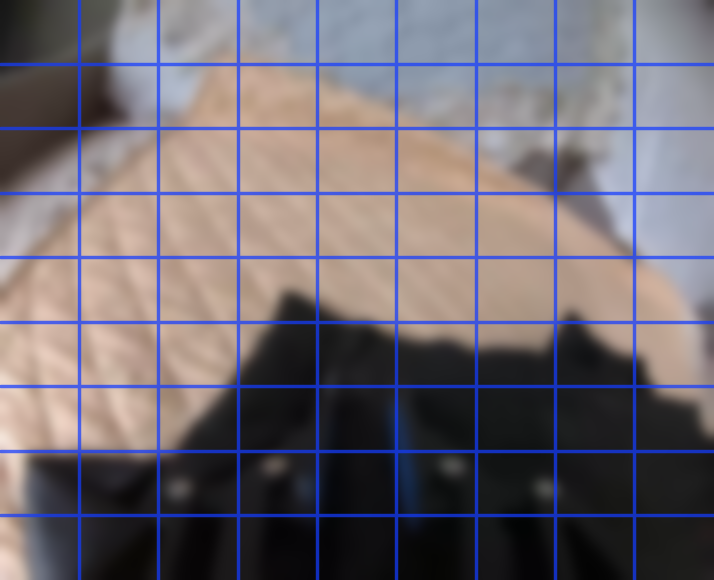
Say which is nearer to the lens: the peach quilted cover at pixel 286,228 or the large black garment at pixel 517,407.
large black garment
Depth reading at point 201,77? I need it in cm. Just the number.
24.8
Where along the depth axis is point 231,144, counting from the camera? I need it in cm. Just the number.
24.5
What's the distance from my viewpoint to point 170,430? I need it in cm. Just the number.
8.8
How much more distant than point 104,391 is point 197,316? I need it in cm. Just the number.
4.0
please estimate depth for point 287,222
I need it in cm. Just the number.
19.7
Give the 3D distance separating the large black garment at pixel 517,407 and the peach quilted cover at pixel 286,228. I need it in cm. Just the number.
16.6
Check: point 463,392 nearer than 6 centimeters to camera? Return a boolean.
False
